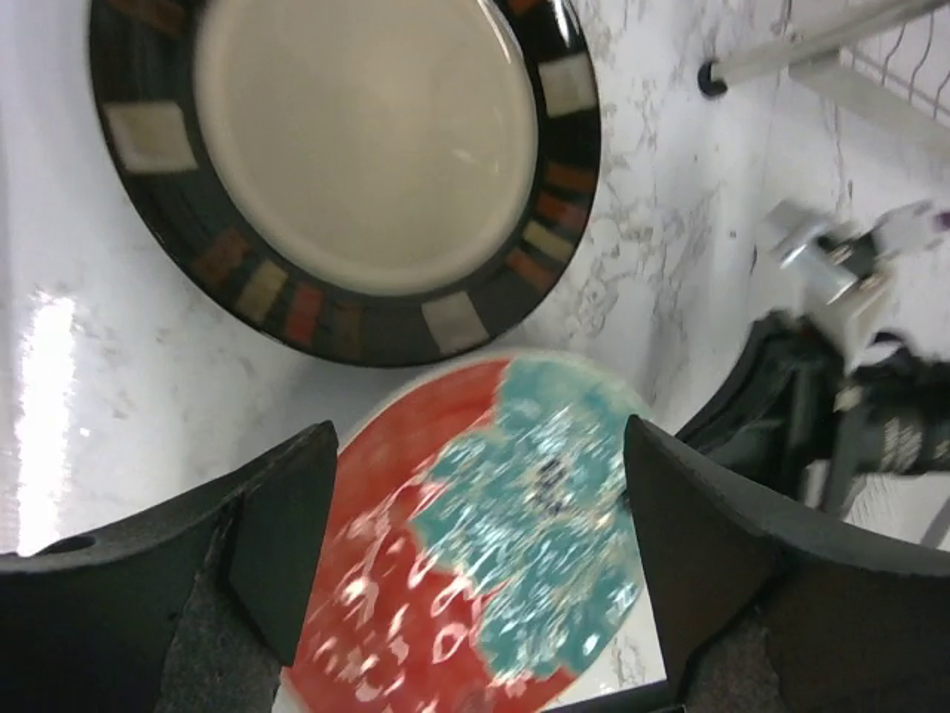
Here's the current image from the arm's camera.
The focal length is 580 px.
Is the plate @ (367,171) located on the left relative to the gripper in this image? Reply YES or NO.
YES
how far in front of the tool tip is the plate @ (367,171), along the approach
0.150 meters
